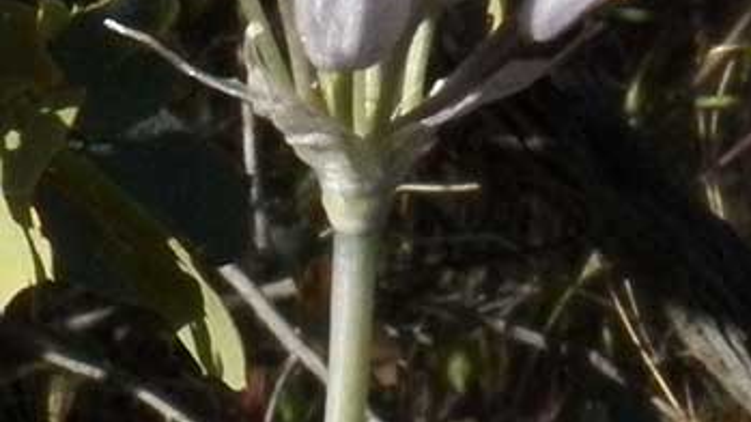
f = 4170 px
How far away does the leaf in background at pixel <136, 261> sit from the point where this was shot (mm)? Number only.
241
